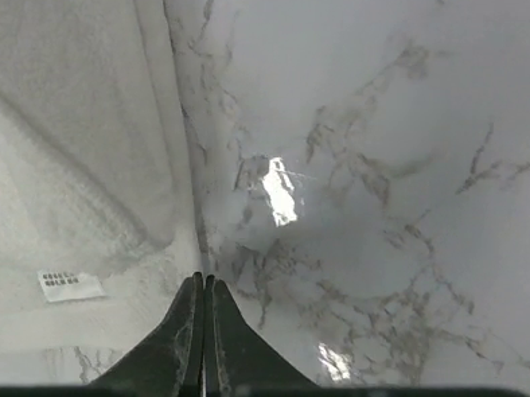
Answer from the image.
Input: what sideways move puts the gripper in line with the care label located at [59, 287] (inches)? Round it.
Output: Left by 2 in
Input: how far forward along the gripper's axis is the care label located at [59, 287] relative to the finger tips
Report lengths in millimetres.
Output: Roughly 16 mm
